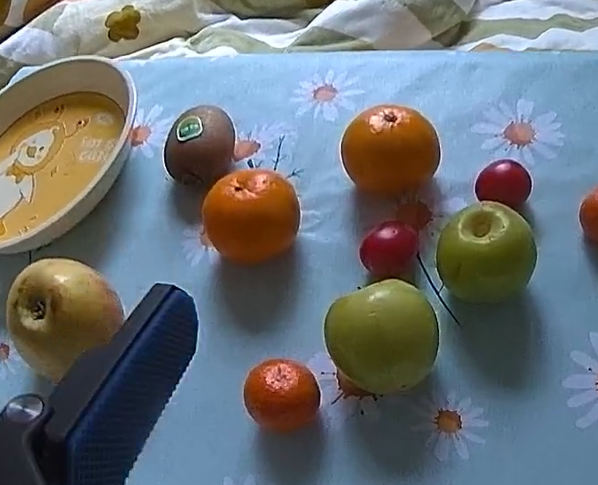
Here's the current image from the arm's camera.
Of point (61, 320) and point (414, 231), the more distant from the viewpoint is point (414, 231).
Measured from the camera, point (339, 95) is 39.5 centimeters away.
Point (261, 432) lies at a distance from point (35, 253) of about 21.8 centimeters.
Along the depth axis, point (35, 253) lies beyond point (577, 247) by 9.0 centimeters.
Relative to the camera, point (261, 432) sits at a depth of 27.4 centimeters.
